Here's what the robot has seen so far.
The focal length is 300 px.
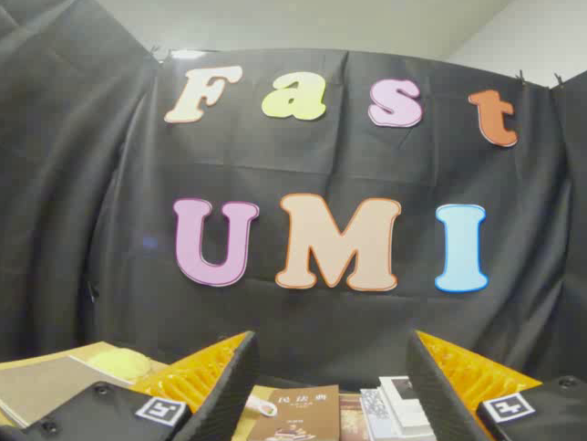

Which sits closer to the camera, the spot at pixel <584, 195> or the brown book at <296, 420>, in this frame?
brown book at <296, 420>
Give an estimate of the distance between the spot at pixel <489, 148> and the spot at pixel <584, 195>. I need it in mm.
411
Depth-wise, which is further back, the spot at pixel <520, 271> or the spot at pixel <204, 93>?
spot at pixel <204, 93>
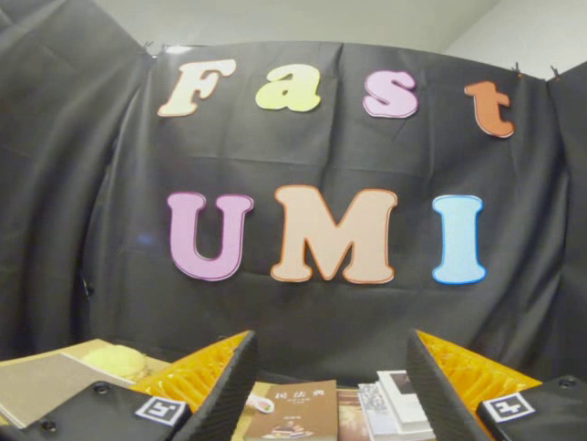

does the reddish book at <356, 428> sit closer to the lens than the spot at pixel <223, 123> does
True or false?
true
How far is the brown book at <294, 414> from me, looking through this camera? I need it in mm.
484
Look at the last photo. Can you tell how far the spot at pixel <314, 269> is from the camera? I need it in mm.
907
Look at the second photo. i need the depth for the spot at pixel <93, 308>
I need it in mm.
907
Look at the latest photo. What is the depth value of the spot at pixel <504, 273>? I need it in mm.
736
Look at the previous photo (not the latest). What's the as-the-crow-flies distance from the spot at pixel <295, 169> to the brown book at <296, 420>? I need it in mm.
843
